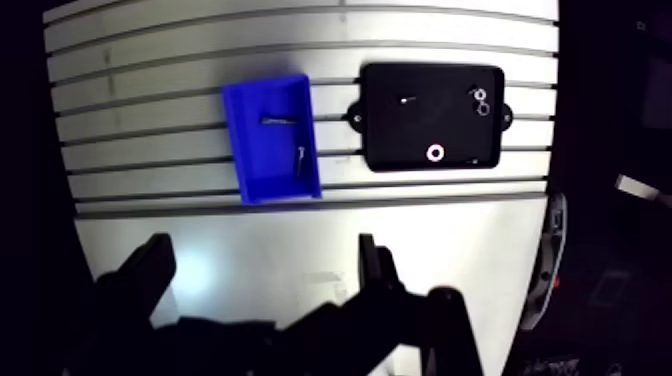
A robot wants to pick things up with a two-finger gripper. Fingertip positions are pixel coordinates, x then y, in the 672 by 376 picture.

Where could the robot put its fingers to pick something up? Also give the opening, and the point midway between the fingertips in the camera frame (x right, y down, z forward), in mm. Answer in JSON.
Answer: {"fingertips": [[222, 134], [259, 150]], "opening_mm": 52, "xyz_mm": [-117, -72, 480]}

